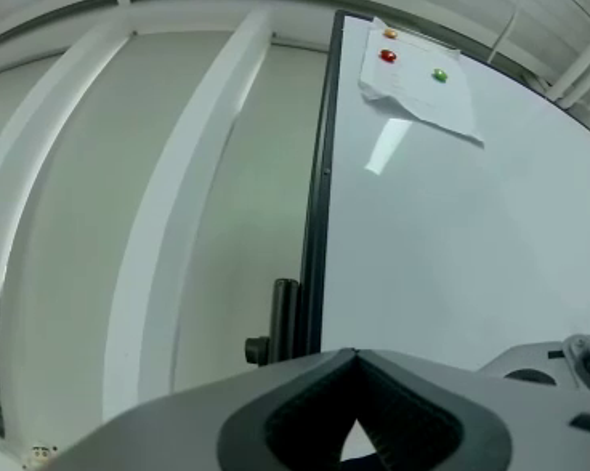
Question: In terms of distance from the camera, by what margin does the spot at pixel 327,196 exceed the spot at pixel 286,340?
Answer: About 5.7cm.

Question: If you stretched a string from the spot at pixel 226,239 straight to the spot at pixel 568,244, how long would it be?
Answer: About 81.5cm.

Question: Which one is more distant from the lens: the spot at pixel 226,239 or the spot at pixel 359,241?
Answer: The spot at pixel 226,239.

